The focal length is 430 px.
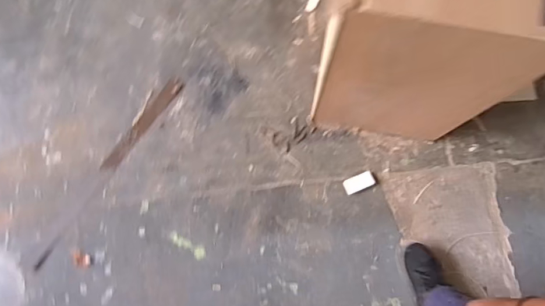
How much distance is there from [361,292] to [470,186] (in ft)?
1.499

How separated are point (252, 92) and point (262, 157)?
215 mm

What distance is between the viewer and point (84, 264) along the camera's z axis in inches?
49.46

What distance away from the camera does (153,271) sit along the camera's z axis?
126.0cm

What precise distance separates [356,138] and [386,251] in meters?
0.349

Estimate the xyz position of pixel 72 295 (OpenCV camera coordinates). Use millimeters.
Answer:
(-579, 412, 1243)

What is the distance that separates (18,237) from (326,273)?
921mm

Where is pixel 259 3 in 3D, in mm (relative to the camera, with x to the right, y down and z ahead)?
(-41, -495, 1419)

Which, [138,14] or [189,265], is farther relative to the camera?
[138,14]

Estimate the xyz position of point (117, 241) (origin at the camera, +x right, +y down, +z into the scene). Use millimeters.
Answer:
(-460, 264, 1275)

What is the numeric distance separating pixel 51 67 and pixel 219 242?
77.5 centimetres

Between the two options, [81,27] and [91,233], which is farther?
[81,27]

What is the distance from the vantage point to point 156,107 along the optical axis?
135.5cm

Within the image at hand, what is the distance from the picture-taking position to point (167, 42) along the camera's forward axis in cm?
139.2

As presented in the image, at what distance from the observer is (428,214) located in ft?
4.226

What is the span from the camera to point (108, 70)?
1373 mm

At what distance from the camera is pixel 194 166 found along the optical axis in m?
1.310

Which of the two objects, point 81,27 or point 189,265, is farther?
point 81,27

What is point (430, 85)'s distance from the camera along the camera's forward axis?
38.38 inches

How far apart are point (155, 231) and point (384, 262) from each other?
0.684 metres

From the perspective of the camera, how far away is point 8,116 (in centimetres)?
134.9
